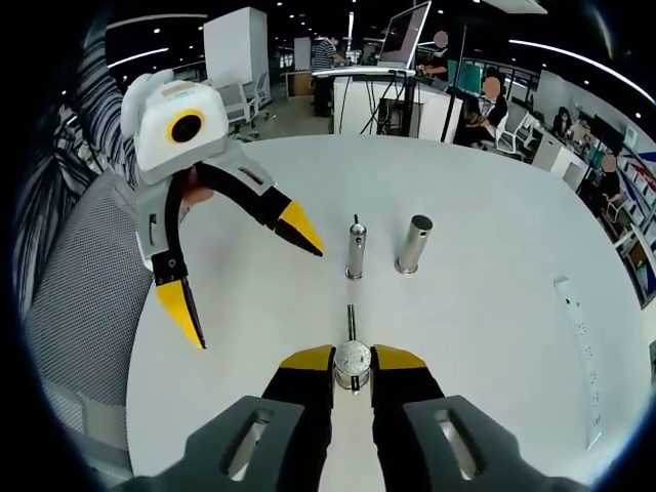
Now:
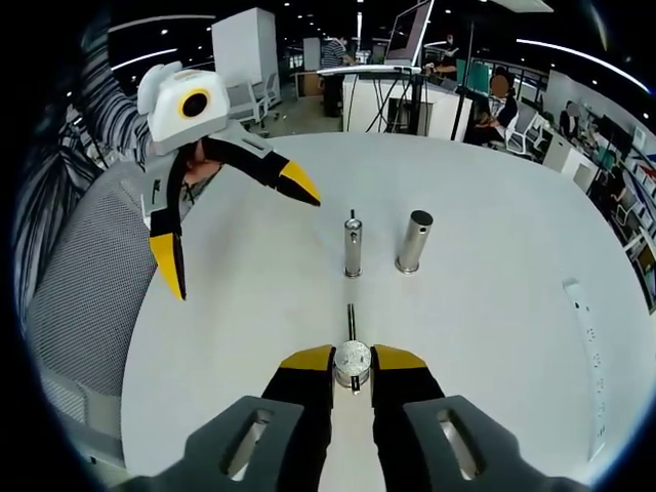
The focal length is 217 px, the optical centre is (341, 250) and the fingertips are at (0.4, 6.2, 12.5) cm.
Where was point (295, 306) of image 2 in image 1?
[296, 309]
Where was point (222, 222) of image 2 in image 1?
[223, 229]
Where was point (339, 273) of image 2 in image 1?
[341, 274]
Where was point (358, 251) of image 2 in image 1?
[361, 254]
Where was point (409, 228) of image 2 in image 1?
[410, 232]
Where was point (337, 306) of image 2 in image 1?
[338, 307]
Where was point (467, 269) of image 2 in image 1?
[463, 269]
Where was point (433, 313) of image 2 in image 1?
[431, 311]
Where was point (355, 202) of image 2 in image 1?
[354, 205]
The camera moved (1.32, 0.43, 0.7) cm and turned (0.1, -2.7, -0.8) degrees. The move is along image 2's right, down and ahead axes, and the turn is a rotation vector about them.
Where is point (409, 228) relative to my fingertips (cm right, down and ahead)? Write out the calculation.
Match in image 1: (410, 232)
Lens distortion: small
With the camera's turn undone = (410, 232) rotated by (-0.1, 2.7, 0.8) degrees = (422, 233)
Disparity in x = 422 - 409 = 13 px
Pixels from centre = 422 - 341 = 81 px
Depth = (focal length * move right - pixels from centre * move ahead) / disparity = (217 * 1.32 - 81 * 0.7) / 13 = (286.44 - 56.7) / 13 = 229.74 / 13 = 17.7 cm
Right of the camera ≈ 5.8 cm
Down from the camera ≈ -1.9 cm
Offset = (right, down, depth) - fingertips = (5.8, -1.9, 17.7) - (0.4, 6.2, 12.5) = (5.4, -8.1, 5.2) cm
Would closing now pinch that exact spot? no
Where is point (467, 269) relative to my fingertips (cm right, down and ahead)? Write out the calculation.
Match in image 1: (463, 269)
Lens distortion: too large to triangulate
Estimated depth ≈ 21.1 cm
Right of the camera ≈ 14.0 cm
Down from the camera ≈ 2.0 cm
Offset = (right, down, depth) - fingertips = (14.0, 2.0, 21.1) - (0.4, 6.2, 12.5) = (13.6, -4.2, 8.6) cm
Would closing now pinch that exact spot? no
